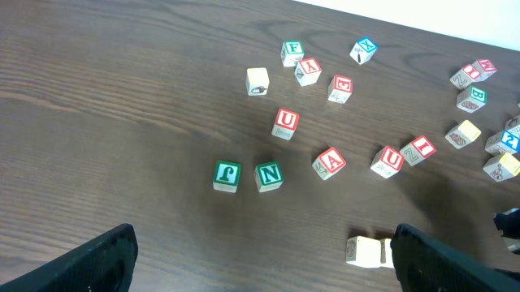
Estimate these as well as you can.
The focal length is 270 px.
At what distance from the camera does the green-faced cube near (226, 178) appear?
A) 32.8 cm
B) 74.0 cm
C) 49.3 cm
A

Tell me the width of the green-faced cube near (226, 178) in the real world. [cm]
2.9 cm

